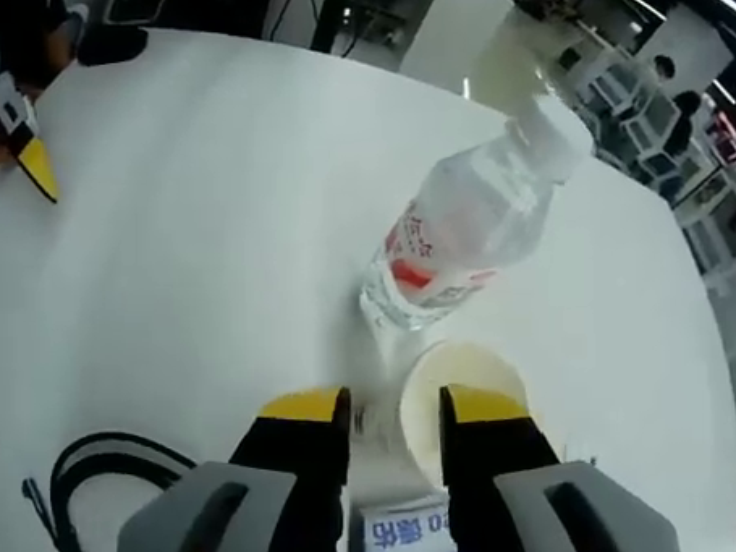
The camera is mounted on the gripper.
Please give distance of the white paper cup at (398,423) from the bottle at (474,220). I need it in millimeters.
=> 88 mm
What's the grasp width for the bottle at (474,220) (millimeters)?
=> 55 mm
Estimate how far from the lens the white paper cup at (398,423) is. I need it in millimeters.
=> 123 mm
